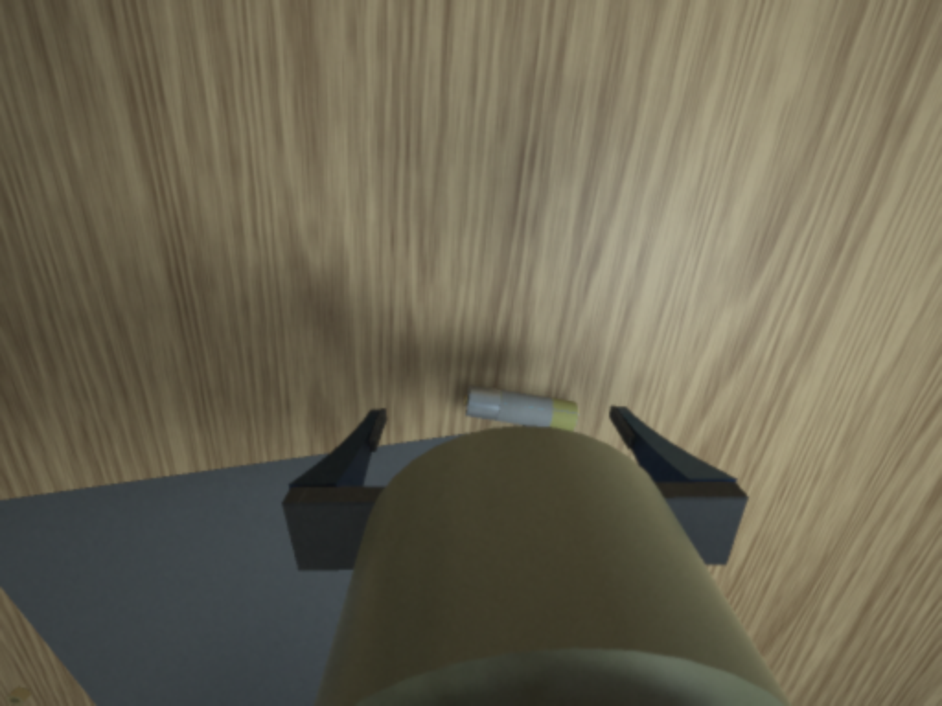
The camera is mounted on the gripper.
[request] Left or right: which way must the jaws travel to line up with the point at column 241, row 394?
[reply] left
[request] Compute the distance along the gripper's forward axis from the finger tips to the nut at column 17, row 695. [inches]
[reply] 1.3 in
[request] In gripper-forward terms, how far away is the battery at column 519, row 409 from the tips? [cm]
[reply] 3.1 cm
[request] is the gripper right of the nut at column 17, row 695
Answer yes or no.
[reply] yes
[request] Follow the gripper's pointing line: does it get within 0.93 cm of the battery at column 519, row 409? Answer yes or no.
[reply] no
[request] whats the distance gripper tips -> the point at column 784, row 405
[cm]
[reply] 15.2 cm
